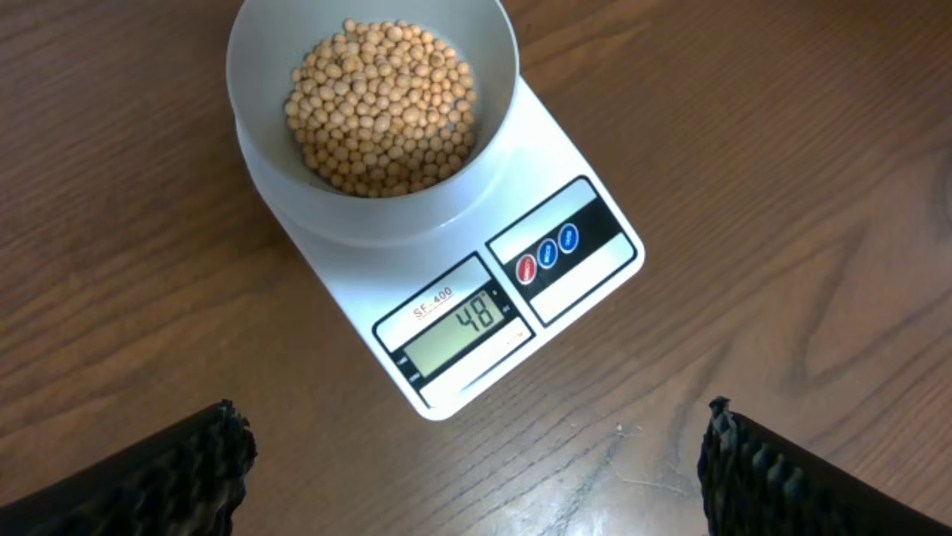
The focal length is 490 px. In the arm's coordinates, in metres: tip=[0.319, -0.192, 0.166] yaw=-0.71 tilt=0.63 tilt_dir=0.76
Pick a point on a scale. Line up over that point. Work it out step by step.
Scale: at (461, 297)
Spot straight below the gripper: (454, 386)
Gap right in the image: about 0.003 m
Gap up in the image: about 0.046 m
Image right, in the arm's axes = (cos(yaw), sin(yaw)) = (cos(-0.71), sin(-0.71)) = (0.758, -0.652)
Image up, in the arm's axes = (-sin(yaw), cos(yaw)) = (0.652, 0.758)
Move = gap right * image right + gap up * image up = 0.003 * (0.758, -0.652) + 0.046 * (0.652, 0.758) = (0.032, 0.033) m
Goal = tip + move = (0.319, -0.192) + (0.032, 0.033) = (0.351, -0.159) m
Length of the move = sqrt(0.032^2 + 0.033^2) = 0.046 m
Lined up already (within 0.02 m)? 0.046 >= 0.02, so no
